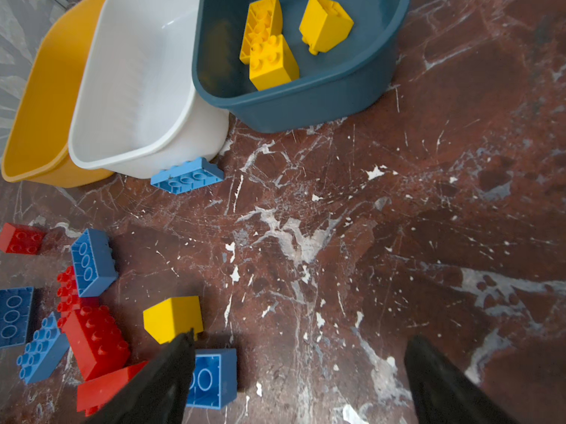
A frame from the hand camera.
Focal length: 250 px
Cropping away the half of the image without the blue brick at pixel 9,318, which half would be kept, left or right? left
If I tell you to grab whichever is farther right in the image, which do you take, the yellow brick at pixel 172,317 or the blue brick at pixel 9,318? the yellow brick
Suppose you skip the blue brick at pixel 9,318 except when it is farther from the camera than the yellow brick at pixel 172,317. Do you skip the blue brick at pixel 9,318? no
Sweeping left in the camera image, does the gripper travel toward or away from the yellow brick at pixel 172,317? toward
